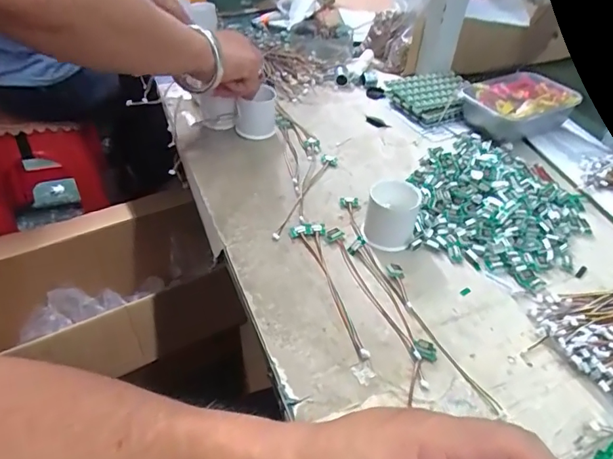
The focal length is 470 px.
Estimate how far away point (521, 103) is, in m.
0.627
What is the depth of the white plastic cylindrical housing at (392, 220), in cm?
46.5
